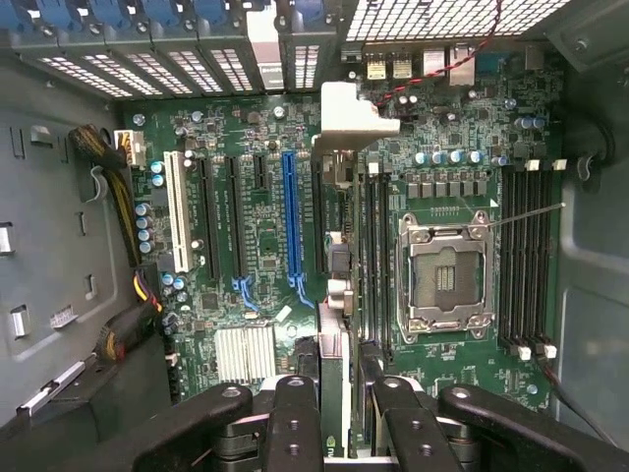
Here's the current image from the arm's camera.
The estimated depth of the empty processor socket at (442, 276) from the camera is 0.298 metres.
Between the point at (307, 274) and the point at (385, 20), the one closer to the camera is the point at (385, 20).
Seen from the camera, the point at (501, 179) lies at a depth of 0.291 metres.
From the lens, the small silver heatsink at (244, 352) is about 0.297 metres away.
